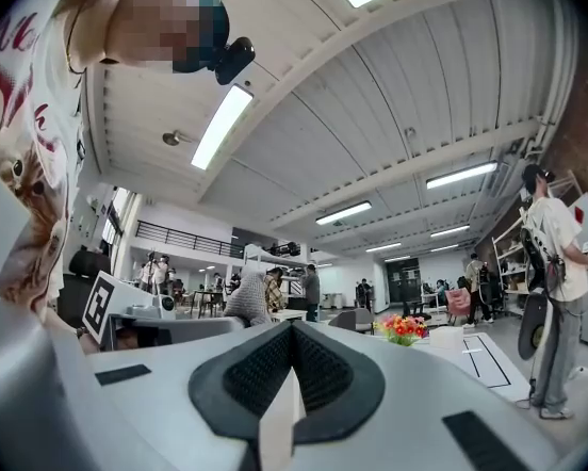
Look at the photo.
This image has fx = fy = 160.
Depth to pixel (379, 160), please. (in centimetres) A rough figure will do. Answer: 224 centimetres
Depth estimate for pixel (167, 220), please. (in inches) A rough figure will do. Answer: 186 inches
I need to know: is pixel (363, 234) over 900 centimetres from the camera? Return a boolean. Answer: false
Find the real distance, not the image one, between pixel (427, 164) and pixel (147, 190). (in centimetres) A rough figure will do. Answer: 486 centimetres
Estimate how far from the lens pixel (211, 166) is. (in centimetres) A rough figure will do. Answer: 220 centimetres
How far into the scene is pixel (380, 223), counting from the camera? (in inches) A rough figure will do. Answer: 166 inches
